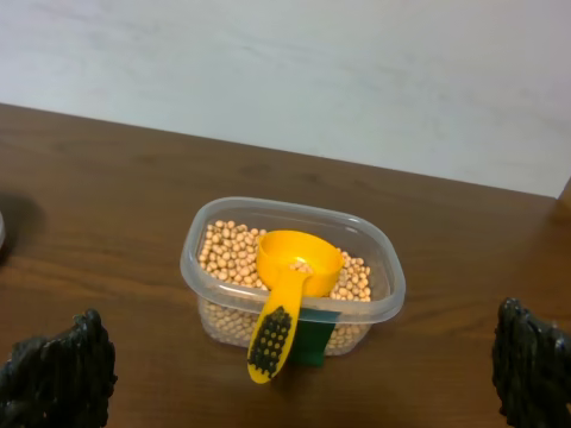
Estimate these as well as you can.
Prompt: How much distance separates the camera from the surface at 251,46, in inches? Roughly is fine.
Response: 21 inches

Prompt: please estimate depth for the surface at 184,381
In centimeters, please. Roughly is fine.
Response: 26 centimeters

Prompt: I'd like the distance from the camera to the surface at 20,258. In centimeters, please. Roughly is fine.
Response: 32 centimeters

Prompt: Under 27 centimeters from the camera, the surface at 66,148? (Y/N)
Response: N

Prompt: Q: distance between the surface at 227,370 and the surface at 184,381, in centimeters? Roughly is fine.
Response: 3 centimeters

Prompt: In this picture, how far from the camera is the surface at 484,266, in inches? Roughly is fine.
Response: 18 inches

